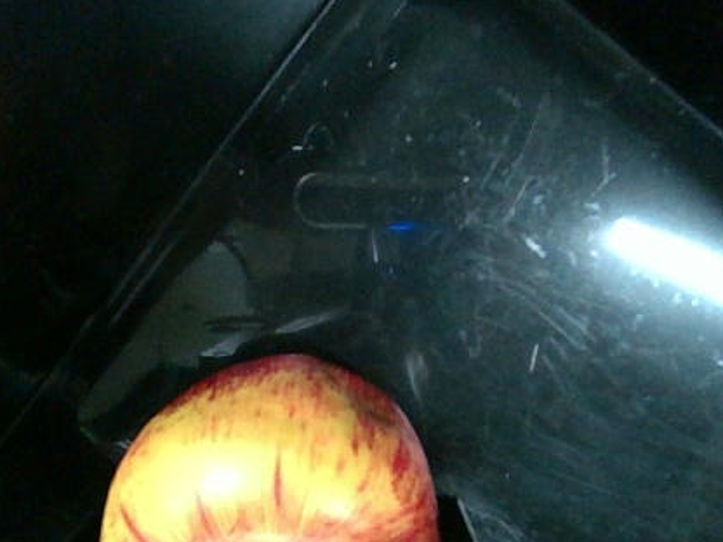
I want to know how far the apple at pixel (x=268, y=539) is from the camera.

About 111 mm from the camera.

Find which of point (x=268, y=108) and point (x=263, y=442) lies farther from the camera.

The farther one is point (x=268, y=108).

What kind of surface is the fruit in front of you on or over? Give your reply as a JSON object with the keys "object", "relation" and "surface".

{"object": "apple", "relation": "on or over", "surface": "dark, shiny, scratched surface"}

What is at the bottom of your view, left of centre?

A red and yellow apple

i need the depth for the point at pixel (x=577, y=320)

Somewhere near 168 mm.

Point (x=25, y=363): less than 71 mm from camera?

No

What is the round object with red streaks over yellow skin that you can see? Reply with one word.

Apple

